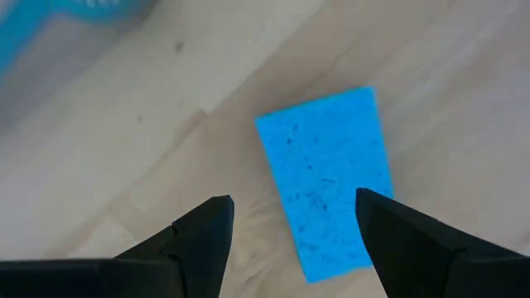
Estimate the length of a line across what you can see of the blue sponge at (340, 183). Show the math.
Real size: about 6.0 cm
Endpoints: (281, 201), (388, 169)
Apparent size = sqrt((388 - 281)^2 + (201 - 169)^2) = 112 px
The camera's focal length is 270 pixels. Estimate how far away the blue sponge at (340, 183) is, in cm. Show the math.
Depth = focal length * real size / apparent size = 270 * 6.0 / 112 = 14.5 cm
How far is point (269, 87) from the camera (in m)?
0.149
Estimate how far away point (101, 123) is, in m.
0.156
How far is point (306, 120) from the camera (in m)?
0.137
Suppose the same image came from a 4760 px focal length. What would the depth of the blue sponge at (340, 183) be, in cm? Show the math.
Depth = focal length * real size / apparent size = 4760 * 6.0 / 112 = 255.0 cm
